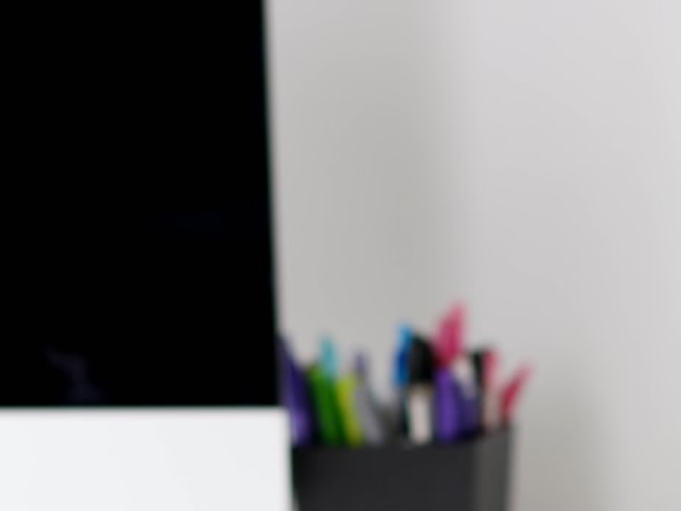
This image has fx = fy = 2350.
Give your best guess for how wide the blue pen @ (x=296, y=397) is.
12 mm
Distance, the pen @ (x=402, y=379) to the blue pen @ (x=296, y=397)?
49 mm
